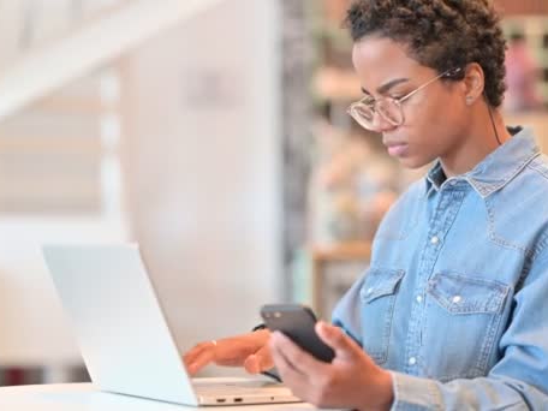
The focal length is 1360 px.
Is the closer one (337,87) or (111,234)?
(111,234)

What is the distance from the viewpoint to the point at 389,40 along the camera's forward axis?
165 cm

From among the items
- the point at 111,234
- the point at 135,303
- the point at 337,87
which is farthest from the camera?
the point at 337,87

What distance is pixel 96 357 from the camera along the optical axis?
5.74 feet

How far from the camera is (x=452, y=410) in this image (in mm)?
1457

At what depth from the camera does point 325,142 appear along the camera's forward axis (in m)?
6.73

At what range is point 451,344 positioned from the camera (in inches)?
63.9

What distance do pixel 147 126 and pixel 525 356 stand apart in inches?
227

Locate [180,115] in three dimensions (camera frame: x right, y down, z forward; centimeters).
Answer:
(-49, -47, 720)

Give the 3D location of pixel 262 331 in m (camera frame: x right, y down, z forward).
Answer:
(-0.02, 0.17, 1.89)

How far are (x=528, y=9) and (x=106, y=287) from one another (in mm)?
5683

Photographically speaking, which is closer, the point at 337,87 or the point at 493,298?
the point at 493,298

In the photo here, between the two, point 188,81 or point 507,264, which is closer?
point 507,264

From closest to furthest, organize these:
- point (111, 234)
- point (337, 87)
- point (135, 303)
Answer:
1. point (135, 303)
2. point (111, 234)
3. point (337, 87)

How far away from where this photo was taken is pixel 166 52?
7.19m

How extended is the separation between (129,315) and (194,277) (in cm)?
562

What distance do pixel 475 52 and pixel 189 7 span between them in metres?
4.43

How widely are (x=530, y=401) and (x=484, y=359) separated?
0.38 ft

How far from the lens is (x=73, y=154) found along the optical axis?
6367mm

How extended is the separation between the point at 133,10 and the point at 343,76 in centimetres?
150

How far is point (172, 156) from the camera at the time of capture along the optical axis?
7184mm

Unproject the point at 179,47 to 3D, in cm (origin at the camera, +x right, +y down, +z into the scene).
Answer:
(-50, -84, 720)

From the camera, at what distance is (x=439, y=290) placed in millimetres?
1667
